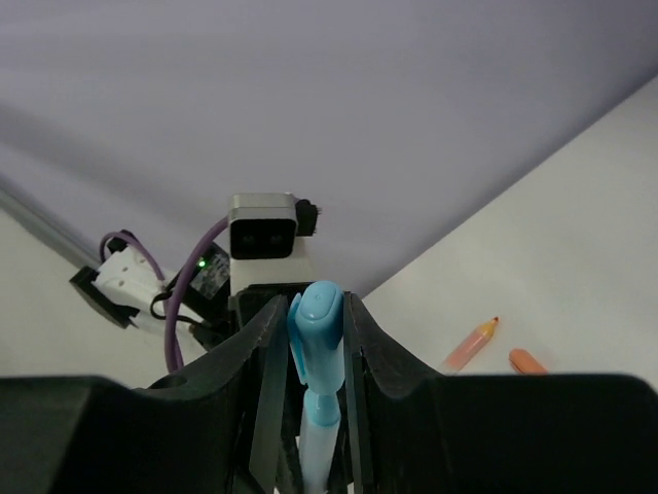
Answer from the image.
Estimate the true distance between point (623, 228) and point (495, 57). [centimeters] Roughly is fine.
around 33 cm
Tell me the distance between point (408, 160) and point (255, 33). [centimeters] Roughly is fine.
around 32 cm
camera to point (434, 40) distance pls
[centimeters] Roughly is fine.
around 62 cm
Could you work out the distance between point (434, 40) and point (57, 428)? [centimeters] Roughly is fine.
around 70 cm
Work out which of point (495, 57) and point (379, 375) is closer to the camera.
point (379, 375)
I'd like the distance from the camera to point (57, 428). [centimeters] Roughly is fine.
around 3 cm
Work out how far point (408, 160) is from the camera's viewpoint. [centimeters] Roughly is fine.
around 71 cm
